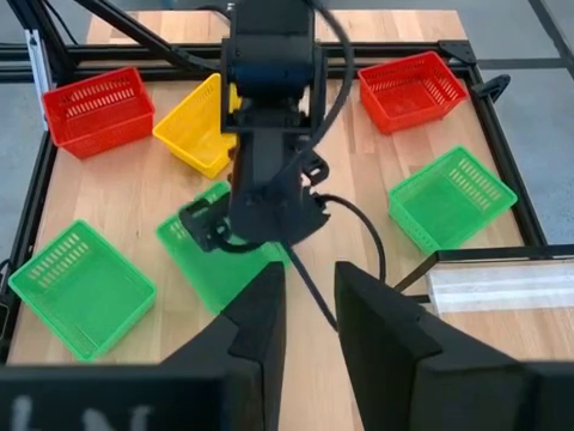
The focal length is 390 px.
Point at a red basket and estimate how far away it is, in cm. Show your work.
Pixel: (98, 109)
Edge pixels: (50, 130), (148, 97)
Size in pixels = √((148 - 50)² + (130 - 97)²) = 103 px
Actual size ≈ 15.9 cm
Distance from the camera = focal length × actual size / size in pixels = 390 × 15.9 / 103 = 60.2 cm
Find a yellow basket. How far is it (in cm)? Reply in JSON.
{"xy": [187, 131], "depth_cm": 62.3}
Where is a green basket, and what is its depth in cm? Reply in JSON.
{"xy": [80, 285], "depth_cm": 52.7}
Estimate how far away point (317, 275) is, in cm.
54.4
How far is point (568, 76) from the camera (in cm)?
195.3
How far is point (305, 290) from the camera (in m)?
0.534
